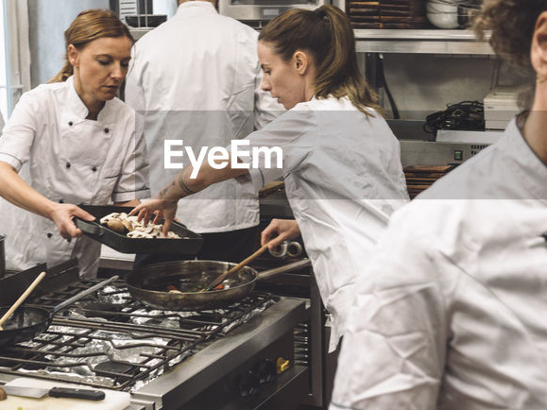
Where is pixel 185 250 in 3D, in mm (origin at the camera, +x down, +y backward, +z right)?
(124, -2856, -239)

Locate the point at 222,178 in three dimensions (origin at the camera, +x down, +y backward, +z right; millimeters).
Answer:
(-85, -3247, -159)

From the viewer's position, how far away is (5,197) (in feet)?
10.5

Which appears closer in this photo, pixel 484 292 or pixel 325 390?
pixel 484 292

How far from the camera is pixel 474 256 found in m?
1.13

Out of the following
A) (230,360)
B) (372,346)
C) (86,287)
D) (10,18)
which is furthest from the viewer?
(10,18)

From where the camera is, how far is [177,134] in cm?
419

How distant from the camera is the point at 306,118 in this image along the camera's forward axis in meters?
3.04

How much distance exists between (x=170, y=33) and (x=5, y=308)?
178cm

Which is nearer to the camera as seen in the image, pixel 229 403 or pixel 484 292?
pixel 484 292

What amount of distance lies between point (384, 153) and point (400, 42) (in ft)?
5.91

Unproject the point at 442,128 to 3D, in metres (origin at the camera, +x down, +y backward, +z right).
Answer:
(-0.35, -4.66, 0.77)

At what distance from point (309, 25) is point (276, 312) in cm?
92

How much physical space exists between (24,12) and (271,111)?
2826 millimetres

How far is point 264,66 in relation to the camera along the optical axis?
3.18 meters

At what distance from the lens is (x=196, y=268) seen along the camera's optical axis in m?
2.86

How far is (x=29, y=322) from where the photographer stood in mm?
2579

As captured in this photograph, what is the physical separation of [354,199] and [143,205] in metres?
0.63

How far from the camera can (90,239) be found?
3495 millimetres

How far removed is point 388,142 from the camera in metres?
3.06

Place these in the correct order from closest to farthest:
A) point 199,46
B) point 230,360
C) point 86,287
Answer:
point 230,360 → point 86,287 → point 199,46

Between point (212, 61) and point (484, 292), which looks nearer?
point (484, 292)

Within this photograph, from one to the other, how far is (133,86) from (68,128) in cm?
86
